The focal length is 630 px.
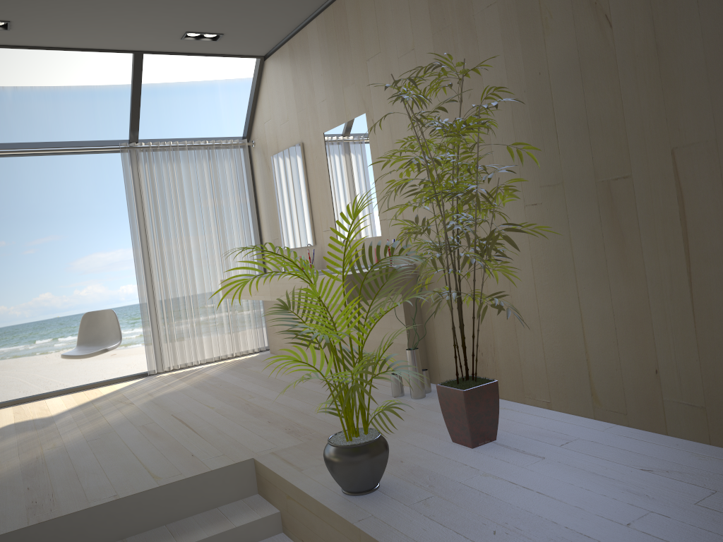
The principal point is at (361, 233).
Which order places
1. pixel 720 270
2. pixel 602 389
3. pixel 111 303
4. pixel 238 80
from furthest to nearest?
pixel 238 80
pixel 111 303
pixel 602 389
pixel 720 270

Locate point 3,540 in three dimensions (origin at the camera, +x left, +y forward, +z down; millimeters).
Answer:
(1406, 2458, 1207)

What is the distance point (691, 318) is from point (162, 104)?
1501 cm

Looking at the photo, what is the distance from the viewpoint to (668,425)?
2.59 metres

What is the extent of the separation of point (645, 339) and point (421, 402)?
1.38 meters

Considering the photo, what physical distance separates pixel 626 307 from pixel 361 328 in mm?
1192

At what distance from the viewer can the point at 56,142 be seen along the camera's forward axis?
5.42 meters

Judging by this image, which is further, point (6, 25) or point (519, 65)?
point (6, 25)

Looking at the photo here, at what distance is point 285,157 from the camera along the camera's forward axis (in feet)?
18.1

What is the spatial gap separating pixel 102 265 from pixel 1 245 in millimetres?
2155

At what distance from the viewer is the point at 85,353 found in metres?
4.84

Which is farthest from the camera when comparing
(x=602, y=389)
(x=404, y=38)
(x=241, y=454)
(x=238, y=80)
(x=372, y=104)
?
(x=238, y=80)

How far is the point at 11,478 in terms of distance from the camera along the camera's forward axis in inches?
125

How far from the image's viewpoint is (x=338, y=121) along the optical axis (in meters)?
4.68

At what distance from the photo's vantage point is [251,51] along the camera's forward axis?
5.54 m

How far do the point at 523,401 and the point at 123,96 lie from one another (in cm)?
1441

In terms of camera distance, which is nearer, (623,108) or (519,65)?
(623,108)

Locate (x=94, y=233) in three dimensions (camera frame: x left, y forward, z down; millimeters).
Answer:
(6382, 14927, -7)

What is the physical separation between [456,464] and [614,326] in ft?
3.03

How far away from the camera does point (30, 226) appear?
1436 centimetres

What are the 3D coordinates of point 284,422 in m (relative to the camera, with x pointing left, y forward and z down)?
(0.43, 3.54, 1.07)

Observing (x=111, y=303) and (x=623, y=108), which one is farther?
(x=111, y=303)

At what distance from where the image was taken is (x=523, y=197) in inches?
124
